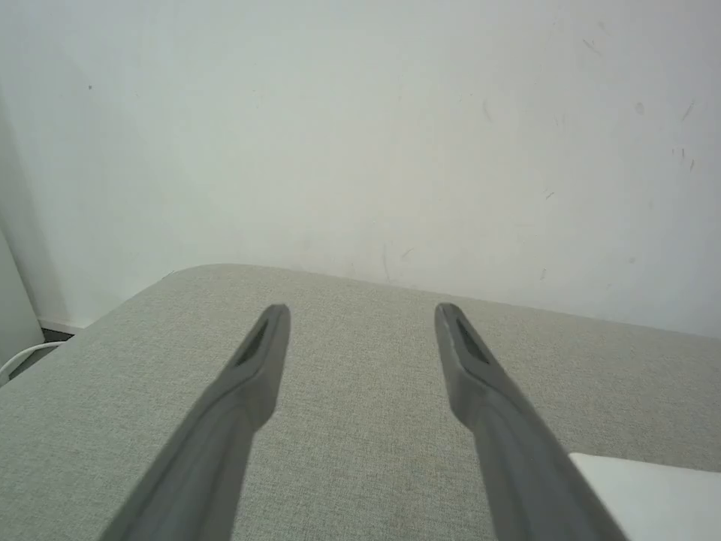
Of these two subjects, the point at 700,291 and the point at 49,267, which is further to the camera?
the point at 49,267

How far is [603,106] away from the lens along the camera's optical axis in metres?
0.479

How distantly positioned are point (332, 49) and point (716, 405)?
1.935 feet

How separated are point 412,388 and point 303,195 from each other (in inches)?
16.39

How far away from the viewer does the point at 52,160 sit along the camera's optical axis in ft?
2.266

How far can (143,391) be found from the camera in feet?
0.965

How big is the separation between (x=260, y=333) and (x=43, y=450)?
0.858 ft

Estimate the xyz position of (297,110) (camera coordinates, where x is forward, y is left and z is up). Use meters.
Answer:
(0.563, 0.097, 0.244)

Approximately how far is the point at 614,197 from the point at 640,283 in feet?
0.518

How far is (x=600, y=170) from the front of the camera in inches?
20.33

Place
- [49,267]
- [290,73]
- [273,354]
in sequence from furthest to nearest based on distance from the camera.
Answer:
1. [49,267]
2. [290,73]
3. [273,354]

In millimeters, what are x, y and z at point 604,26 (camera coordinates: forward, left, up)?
(438, -309, 310)

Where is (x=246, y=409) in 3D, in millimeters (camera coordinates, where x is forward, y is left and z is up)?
(75, 23, -28)

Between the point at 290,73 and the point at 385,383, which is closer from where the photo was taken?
the point at 385,383

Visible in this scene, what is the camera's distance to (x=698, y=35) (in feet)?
1.381

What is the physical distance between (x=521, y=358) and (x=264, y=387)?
0.320 m

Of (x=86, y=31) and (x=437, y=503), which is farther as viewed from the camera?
(x=86, y=31)

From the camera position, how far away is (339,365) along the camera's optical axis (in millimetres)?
328

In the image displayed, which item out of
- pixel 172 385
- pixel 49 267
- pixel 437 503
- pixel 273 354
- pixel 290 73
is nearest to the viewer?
pixel 273 354

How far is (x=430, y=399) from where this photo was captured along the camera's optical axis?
0.293 metres

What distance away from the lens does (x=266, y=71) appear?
544mm

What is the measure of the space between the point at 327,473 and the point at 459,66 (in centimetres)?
50.5

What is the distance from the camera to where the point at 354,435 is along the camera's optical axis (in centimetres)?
26.1
